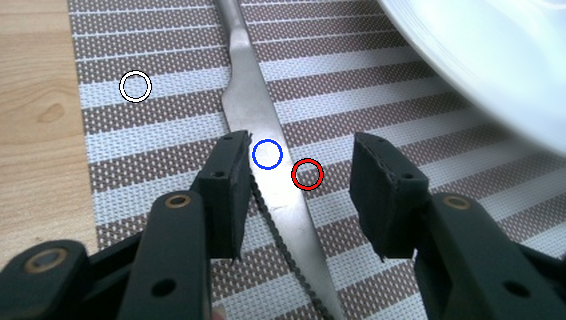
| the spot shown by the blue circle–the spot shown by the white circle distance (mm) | 60 |
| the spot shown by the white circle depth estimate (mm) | 116 |
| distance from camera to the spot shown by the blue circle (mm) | 115 |
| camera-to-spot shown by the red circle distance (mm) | 117 |
